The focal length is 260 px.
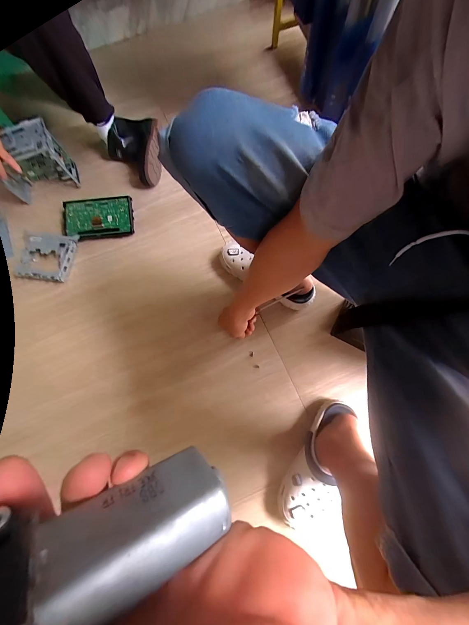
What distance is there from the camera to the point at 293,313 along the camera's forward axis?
687 mm

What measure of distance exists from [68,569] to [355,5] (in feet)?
2.914

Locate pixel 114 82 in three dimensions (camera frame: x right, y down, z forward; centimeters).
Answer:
(-40.1, -76.6, 85.6)

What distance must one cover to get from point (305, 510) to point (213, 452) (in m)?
0.220

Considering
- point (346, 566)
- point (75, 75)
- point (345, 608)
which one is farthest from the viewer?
point (75, 75)

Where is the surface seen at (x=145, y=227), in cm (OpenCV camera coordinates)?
(-27.3, -25.9, 78.3)

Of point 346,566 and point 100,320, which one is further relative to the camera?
point 100,320

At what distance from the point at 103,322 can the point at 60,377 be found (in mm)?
172

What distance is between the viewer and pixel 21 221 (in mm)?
776

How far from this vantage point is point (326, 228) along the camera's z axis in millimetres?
270

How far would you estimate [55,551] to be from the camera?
0.273 ft

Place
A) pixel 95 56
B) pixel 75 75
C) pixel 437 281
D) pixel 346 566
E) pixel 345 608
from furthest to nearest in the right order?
pixel 95 56 → pixel 75 75 → pixel 346 566 → pixel 437 281 → pixel 345 608

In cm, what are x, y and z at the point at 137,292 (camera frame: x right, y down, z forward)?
(-27.5, -5.6, 72.5)

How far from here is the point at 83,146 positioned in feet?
2.666

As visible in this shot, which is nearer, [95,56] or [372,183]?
[372,183]

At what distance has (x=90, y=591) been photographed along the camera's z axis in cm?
7.8

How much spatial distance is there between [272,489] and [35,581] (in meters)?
0.612

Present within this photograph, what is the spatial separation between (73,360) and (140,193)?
52.4 centimetres

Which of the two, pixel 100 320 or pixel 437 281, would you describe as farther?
pixel 100 320

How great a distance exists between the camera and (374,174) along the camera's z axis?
0.219 m

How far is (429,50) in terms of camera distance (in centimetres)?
14.7

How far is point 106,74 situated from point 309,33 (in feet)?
2.149

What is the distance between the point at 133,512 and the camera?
9.5cm
